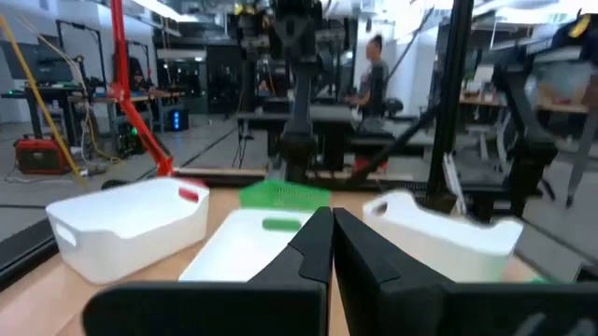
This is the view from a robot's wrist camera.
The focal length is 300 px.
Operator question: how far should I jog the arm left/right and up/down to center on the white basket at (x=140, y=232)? left 22.5 centimeters, then down 15.8 centimeters
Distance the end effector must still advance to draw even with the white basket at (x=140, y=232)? 25.0 centimeters
